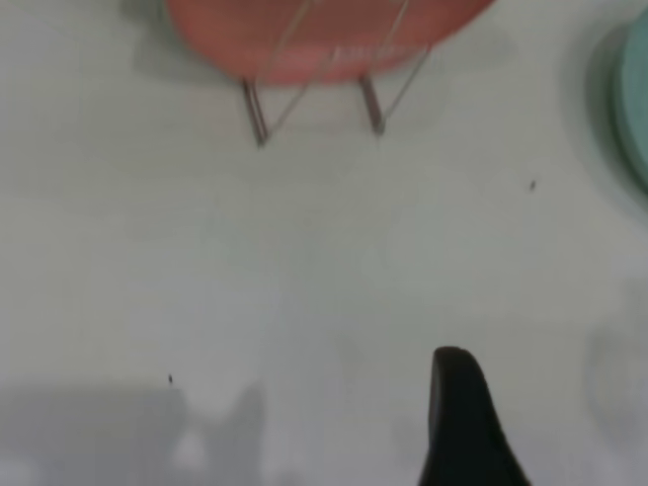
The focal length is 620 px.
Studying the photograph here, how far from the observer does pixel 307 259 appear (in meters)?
0.387

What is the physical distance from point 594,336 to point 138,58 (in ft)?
1.175

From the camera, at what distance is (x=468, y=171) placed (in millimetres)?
445

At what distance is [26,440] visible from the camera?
1.029ft

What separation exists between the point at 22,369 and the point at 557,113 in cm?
40.9

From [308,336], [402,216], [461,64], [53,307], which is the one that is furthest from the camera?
[461,64]

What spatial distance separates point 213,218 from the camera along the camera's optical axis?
0.375 meters

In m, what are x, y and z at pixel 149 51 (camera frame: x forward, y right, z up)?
(0.392, -0.114, 0.125)

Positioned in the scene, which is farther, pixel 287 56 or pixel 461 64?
pixel 461 64

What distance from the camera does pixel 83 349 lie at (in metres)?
0.333

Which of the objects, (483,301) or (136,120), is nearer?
(136,120)

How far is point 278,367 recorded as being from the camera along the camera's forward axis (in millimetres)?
364

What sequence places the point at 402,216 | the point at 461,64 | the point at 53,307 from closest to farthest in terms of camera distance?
the point at 53,307, the point at 402,216, the point at 461,64

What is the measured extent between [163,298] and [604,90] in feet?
1.272

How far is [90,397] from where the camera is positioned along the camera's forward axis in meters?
0.328

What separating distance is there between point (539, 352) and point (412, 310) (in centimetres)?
9.6

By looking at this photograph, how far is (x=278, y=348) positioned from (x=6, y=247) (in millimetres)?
158

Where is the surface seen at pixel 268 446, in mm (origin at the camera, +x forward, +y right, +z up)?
(351, -35, -110)

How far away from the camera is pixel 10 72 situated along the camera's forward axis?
0.361m

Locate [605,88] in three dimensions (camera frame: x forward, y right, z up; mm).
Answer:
(511, 224, 132)

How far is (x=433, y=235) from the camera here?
1.383ft

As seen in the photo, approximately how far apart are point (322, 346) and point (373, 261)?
6.6 centimetres
